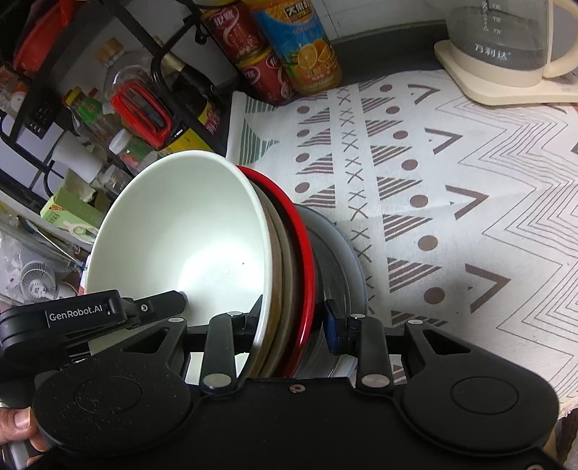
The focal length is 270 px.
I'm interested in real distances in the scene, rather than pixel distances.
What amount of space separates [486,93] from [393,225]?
21.1 cm

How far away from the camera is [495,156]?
0.218m

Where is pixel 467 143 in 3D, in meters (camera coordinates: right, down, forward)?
(0.189, -0.106, 0.239)

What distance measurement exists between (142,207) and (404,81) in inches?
13.92

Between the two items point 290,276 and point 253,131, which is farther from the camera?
point 253,131

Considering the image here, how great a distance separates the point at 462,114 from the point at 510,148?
0.073 metres

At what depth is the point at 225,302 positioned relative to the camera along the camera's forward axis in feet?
0.556

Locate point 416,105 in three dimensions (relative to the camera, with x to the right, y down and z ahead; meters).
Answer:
(0.152, -0.170, 0.286)

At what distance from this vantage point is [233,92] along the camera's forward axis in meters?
0.339

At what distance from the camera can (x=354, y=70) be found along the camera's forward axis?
0.353m

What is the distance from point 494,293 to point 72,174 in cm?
63.1

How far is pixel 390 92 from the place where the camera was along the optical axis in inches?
12.20

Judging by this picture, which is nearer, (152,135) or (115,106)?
(115,106)

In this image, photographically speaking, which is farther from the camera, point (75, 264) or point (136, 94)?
point (75, 264)

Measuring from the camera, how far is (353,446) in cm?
3.8

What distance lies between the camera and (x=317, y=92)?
0.363m

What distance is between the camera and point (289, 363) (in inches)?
4.08

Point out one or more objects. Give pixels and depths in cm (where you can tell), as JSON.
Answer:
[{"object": "patterned cloth", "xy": [451, 217], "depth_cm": 21.9}, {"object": "glass kettle", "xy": [506, 47]}, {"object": "white bowl", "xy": [181, 235], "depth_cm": 17.6}]
